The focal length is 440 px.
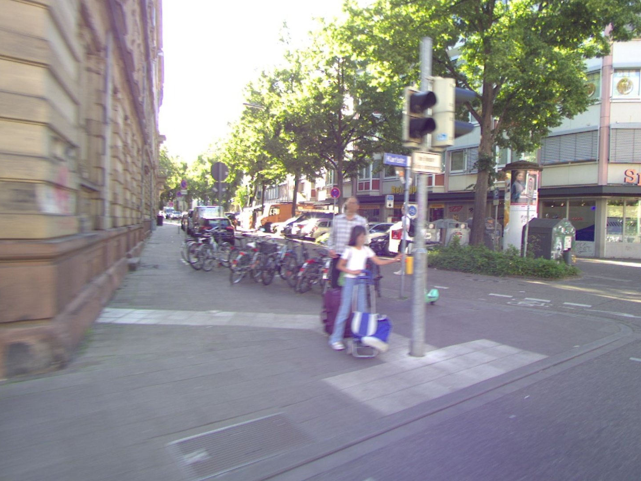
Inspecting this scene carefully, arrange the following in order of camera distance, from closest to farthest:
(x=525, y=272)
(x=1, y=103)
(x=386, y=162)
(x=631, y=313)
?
1. (x=1, y=103)
2. (x=631, y=313)
3. (x=525, y=272)
4. (x=386, y=162)

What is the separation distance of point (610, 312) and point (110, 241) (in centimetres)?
908

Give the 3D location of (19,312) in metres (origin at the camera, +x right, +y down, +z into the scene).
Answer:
(-2.68, 0.61, 4.06)

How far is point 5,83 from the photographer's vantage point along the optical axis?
158 inches

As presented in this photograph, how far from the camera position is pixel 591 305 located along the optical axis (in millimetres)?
8182

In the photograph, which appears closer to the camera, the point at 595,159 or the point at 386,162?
the point at 595,159

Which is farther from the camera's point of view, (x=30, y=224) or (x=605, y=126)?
(x=605, y=126)

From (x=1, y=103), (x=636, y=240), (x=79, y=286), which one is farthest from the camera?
(x=636, y=240)

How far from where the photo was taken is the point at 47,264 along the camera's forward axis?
417cm

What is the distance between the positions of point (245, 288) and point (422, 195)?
924 inches

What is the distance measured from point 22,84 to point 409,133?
372 cm

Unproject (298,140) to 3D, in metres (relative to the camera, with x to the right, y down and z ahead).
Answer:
(-1.21, -5.49, 25.13)

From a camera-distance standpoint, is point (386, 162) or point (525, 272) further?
point (386, 162)

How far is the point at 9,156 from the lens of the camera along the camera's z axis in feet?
13.2

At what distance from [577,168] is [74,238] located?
972 inches

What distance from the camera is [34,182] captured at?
13.6ft

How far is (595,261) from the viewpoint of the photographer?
1825 cm

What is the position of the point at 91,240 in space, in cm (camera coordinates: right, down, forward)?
(-305, 0, 603)

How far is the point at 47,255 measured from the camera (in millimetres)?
4177

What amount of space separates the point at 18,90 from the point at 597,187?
23695 millimetres

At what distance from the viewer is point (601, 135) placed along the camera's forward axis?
21860 millimetres

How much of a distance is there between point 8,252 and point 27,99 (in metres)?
1.33

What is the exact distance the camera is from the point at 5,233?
402cm
